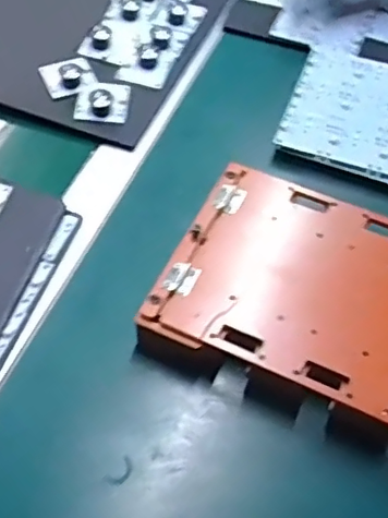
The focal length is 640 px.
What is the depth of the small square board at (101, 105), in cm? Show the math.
Edge pixels: (75, 103), (129, 103)
True size ≈ 5.1 cm
Size in the image = 129 − 75 = 54 px
Distance = focal length × true size ÷ size in the image = 640 × 5.1 ÷ 54 = 60.4 cm
